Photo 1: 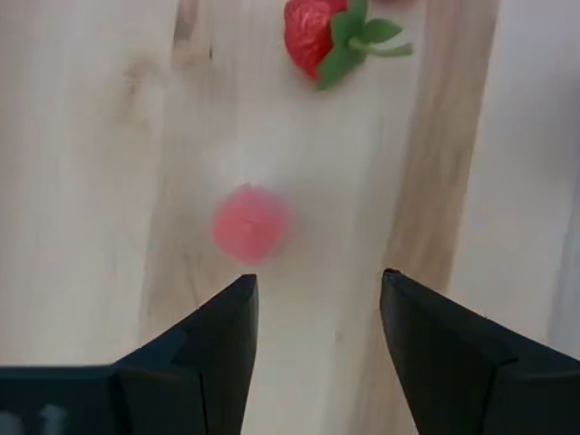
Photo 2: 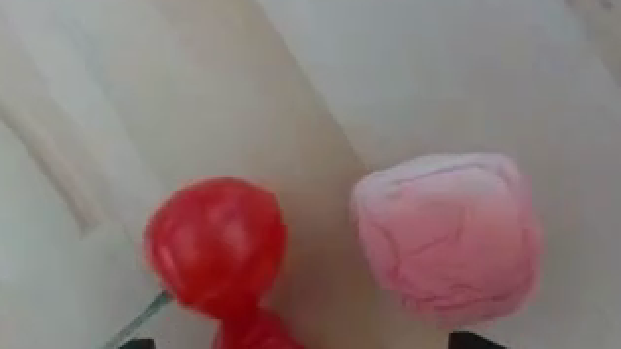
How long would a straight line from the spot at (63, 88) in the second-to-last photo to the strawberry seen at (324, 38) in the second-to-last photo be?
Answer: 11.6cm
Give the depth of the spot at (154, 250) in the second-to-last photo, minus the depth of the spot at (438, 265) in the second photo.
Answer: 7.2cm
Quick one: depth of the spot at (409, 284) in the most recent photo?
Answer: 10.0cm
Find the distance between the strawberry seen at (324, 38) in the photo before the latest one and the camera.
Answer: 13.7cm
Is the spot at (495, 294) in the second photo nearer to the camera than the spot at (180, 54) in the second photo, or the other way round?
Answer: The spot at (495, 294) in the second photo
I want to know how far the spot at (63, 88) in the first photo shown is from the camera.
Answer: 16.8cm
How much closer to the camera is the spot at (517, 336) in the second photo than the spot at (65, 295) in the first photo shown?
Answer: 5.5cm
